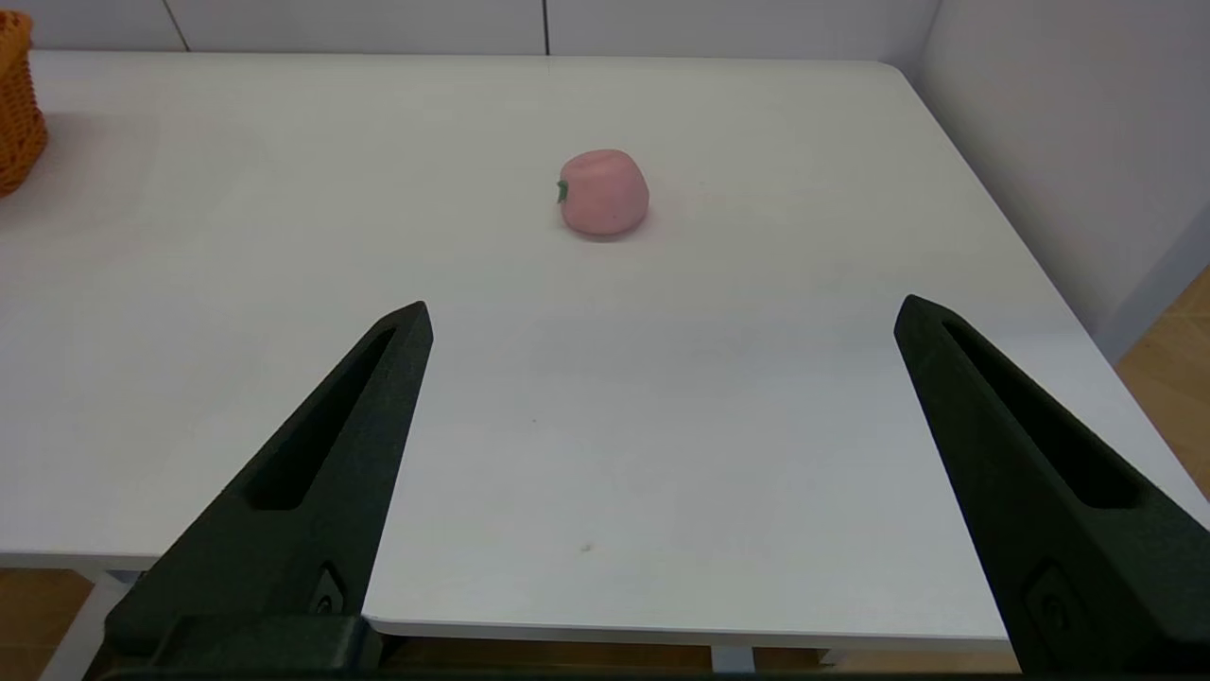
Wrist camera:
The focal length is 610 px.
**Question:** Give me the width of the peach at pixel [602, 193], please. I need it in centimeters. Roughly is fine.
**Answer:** The peach at pixel [602, 193] is approximately 6 centimeters in width.

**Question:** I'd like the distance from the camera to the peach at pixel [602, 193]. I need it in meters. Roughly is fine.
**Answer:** The peach at pixel [602, 193] has a depth from the camera of 0.40 meters.

